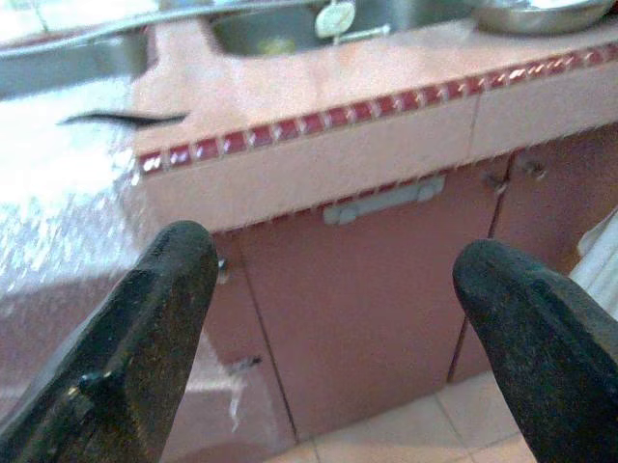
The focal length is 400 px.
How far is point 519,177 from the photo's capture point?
47.4 centimetres

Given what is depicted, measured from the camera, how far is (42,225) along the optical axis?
25.3cm

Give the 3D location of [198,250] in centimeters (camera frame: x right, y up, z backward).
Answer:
(-2.6, -0.5, -9.0)

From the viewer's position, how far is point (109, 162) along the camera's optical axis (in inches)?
10.27

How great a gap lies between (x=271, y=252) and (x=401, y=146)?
183 millimetres

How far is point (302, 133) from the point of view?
0.286 m

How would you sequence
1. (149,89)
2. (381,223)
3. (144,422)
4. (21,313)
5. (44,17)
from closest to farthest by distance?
(144,422) → (21,313) → (149,89) → (381,223) → (44,17)

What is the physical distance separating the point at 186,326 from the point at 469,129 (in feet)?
1.034

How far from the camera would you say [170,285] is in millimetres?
73

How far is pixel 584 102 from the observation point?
1.154 feet

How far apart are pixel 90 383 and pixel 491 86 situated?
34.3 cm

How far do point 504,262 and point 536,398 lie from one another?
0.093ft

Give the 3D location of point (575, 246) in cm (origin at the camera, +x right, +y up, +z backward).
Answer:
(42.1, -2.7, -61.6)

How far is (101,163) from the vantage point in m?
0.259

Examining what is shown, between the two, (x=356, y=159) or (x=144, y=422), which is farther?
(x=356, y=159)

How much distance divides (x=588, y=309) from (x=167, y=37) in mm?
613

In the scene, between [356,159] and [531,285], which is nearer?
[531,285]

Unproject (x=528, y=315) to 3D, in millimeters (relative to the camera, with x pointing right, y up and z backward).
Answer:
(41, -16, -73)

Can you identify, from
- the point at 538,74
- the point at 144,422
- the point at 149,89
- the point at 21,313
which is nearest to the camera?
the point at 144,422

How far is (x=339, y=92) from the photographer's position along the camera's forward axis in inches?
12.56

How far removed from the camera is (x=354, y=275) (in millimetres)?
495

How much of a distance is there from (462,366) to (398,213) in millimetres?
523

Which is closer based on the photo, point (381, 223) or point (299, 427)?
point (381, 223)
